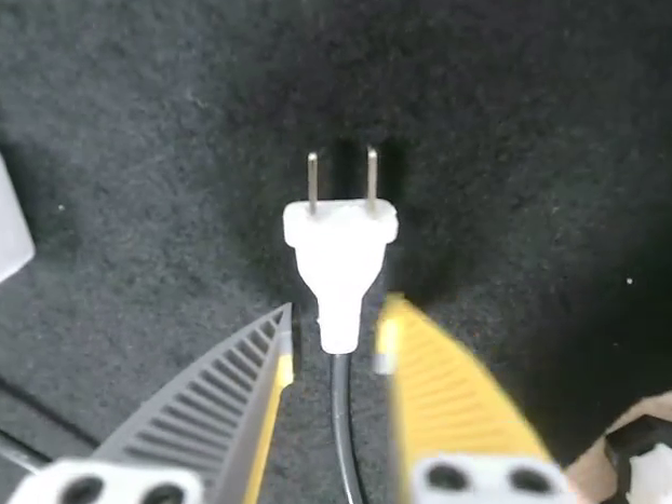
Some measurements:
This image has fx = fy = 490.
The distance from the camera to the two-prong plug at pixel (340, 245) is 10.5 cm.
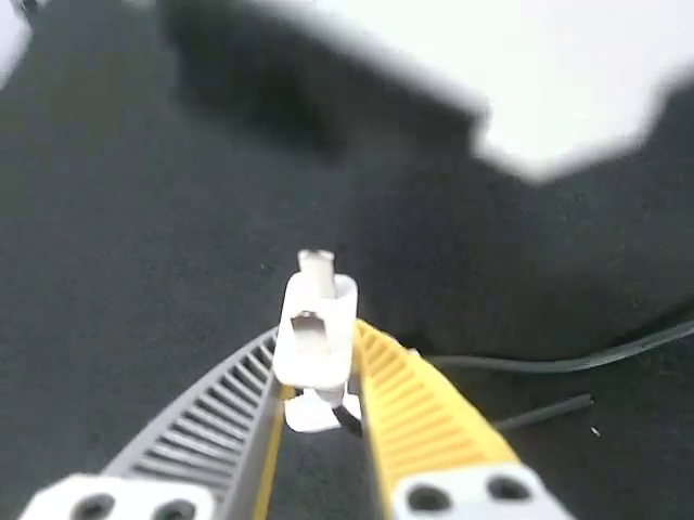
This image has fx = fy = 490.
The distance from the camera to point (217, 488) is 7.3 cm.
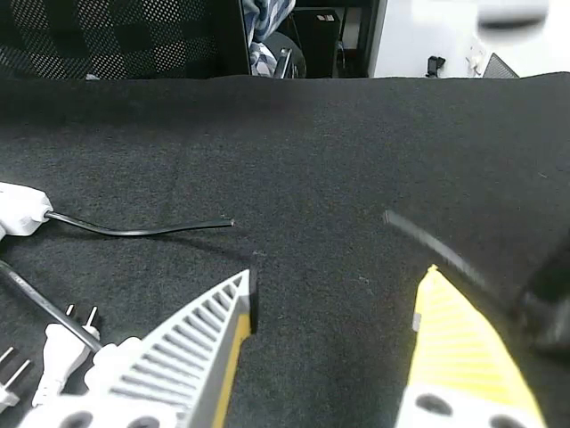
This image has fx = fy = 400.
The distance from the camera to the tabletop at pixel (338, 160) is 31.8 cm.
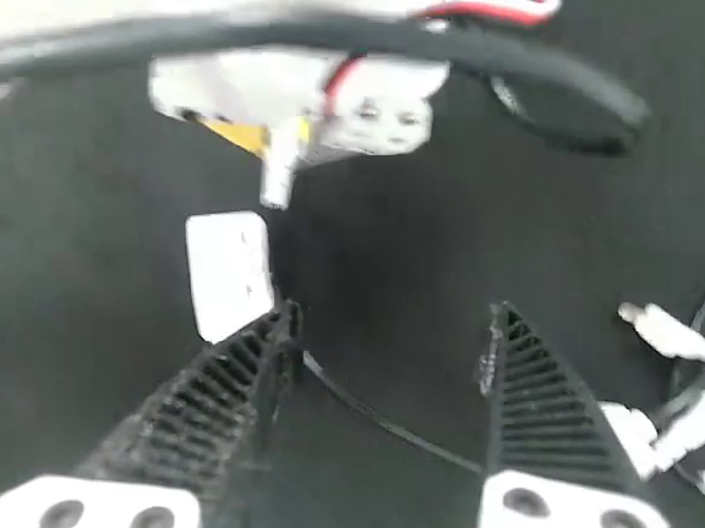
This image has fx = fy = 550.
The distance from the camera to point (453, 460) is 24.2 cm.
